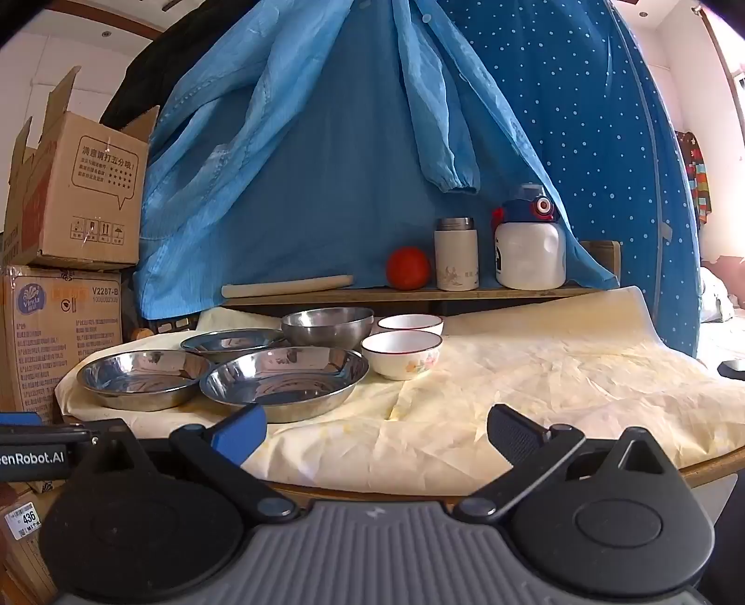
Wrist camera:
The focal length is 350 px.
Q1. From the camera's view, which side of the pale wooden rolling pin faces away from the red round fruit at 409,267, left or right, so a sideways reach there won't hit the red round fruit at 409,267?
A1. left

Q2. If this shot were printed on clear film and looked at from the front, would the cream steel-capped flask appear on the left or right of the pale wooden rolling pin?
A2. right

